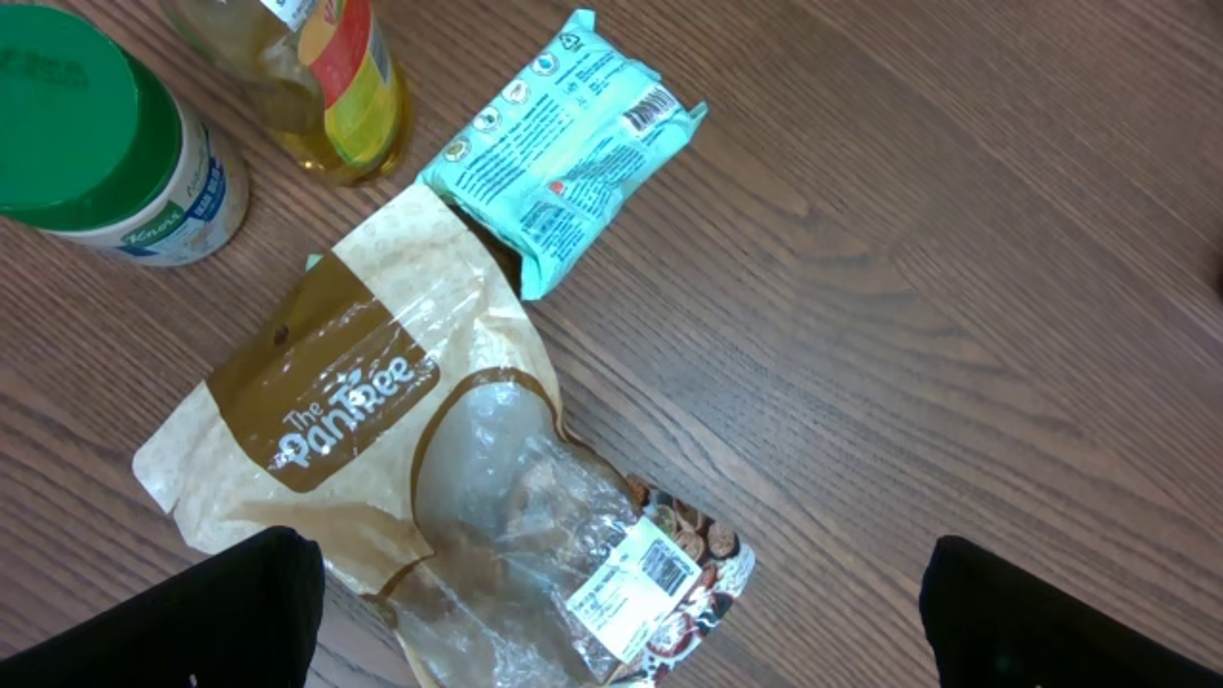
farther target (the teal packet, the bag): The teal packet
the white label physical width: 1.9 in
the white label or the green-lidded jar farther away: The white label
